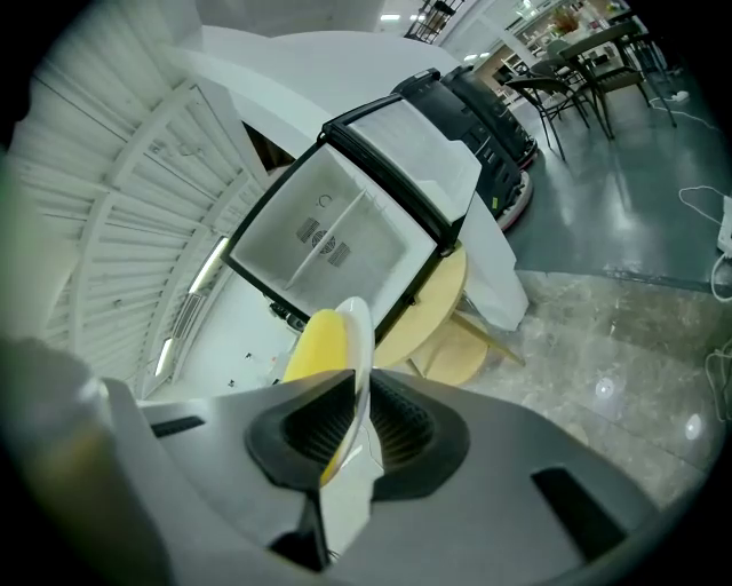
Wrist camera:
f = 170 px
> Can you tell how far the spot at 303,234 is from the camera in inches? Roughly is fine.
I'd estimate 23 in.
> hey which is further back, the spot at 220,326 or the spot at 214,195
The spot at 220,326 is the more distant one.
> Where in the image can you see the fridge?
356,219
